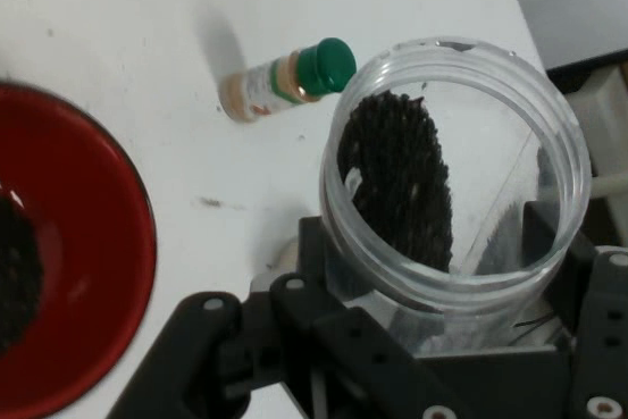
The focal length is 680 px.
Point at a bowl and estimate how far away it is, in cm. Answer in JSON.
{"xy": [114, 234], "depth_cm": 37.0}
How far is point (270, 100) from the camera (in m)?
0.470
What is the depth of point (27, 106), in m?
0.333
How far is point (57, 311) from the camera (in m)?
0.365
